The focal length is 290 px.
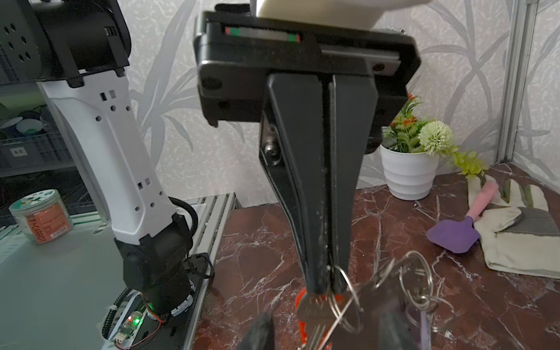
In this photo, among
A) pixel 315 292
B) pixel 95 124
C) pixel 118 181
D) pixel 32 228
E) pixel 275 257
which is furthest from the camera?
pixel 32 228

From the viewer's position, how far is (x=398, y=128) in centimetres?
58.0

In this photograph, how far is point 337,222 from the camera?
0.369 feet

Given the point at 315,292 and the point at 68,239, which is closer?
the point at 315,292

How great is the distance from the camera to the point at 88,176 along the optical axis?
39.6cm

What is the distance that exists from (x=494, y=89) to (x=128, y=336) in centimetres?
88.0

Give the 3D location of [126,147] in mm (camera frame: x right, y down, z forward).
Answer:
(-173, -31, 371)

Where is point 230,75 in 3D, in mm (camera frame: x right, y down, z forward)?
(-19, -37, 117)

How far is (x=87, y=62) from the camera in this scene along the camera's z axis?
32.6cm

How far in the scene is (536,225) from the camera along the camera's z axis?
46.9cm

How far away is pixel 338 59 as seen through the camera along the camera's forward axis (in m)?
0.122

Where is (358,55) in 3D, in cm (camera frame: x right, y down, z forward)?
(3.6, -5.1, 12.8)

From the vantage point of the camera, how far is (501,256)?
43.9 centimetres

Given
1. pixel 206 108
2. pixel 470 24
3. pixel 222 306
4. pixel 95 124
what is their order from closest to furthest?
pixel 206 108
pixel 95 124
pixel 222 306
pixel 470 24

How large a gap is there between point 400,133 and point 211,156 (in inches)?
17.77

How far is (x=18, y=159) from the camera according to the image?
6.535 feet

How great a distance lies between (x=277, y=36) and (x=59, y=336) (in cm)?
58.0

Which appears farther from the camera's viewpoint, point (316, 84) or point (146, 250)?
point (146, 250)

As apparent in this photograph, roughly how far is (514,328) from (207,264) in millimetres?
483

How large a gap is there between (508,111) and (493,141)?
3.40 inches

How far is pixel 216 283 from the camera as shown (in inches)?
21.20

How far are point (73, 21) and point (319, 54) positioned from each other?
0.295 m

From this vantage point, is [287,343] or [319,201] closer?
[319,201]
